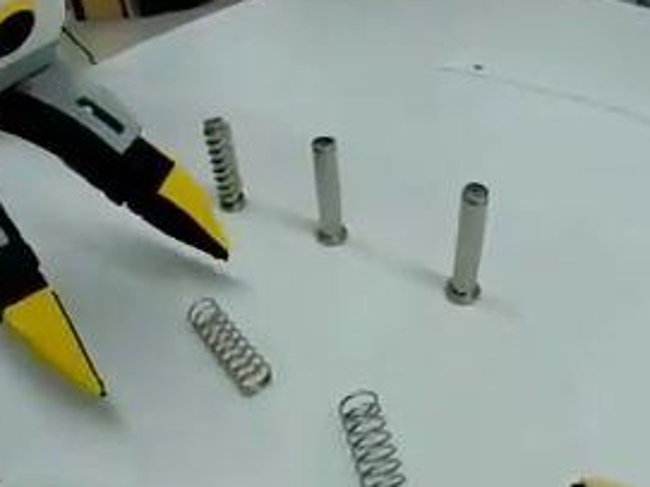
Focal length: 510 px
measured depth of the point at [416, 17]:
643 mm
measured depth of the point at [476, 3]:
710 mm
the point at [89, 457] z distance from camera:
177 mm
